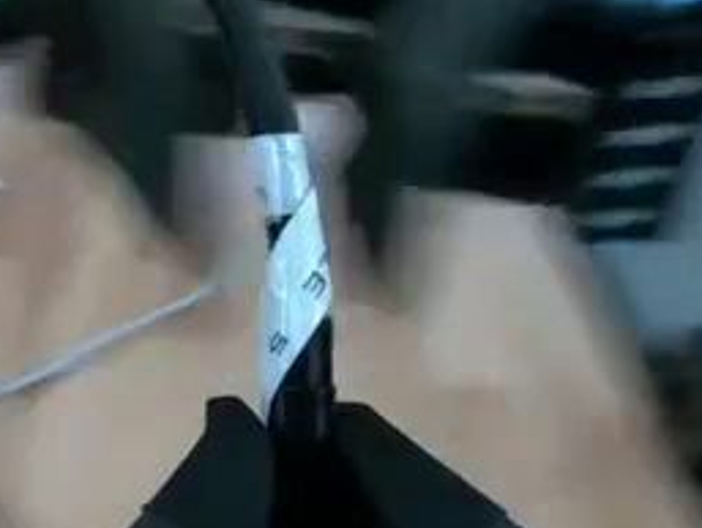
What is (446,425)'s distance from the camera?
42.9 cm

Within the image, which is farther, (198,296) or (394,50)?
(198,296)

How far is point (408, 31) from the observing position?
212 mm

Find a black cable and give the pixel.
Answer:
(249, 56)

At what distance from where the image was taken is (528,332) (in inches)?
19.53

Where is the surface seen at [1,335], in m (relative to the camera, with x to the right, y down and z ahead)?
(-0.184, 0.037, 0.442)

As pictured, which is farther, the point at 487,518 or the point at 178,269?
the point at 178,269

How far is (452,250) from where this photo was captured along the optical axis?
557 mm

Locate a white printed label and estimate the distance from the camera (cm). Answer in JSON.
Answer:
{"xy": [288, 294], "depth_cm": 9.6}

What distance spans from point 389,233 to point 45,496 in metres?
0.25

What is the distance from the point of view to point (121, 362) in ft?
1.43

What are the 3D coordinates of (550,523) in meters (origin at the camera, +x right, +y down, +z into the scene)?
(0.083, 0.110, 0.388)

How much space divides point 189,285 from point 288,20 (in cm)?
29.4

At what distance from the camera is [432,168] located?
7.96 inches

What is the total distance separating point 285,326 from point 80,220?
1.557 feet

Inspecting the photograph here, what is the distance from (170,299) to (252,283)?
49 mm

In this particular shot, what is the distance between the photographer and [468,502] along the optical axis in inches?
3.17

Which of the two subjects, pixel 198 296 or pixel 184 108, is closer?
pixel 184 108

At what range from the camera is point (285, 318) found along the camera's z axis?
0.315ft
